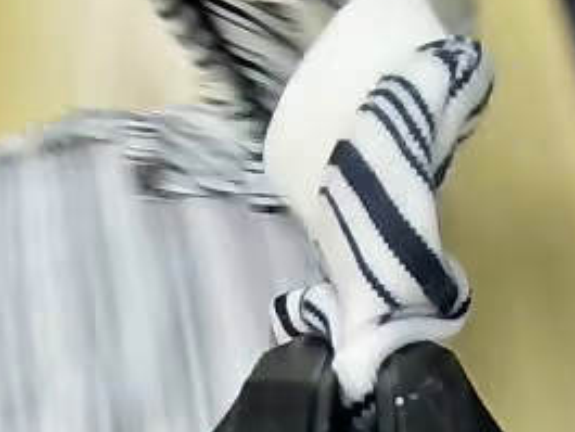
The distance from the camera to pixel (x=571, y=385) is 223 mm.
Pixel (x=5, y=148) is more remote from the camera than pixel (x=274, y=276) by 93 mm.
Of pixel (x=335, y=220) and pixel (x=452, y=374), the more remote from the camera is pixel (x=335, y=220).
